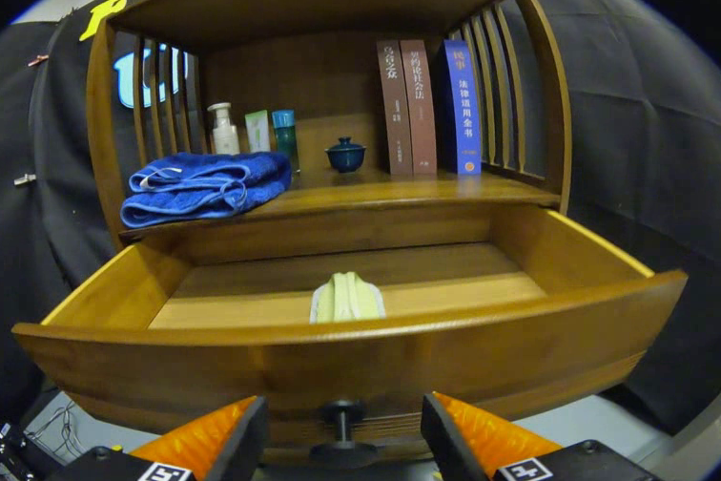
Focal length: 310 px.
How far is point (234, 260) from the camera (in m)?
0.47
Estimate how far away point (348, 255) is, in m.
0.47
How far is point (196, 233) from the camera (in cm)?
44.5
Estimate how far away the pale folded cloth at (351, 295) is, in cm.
31.5
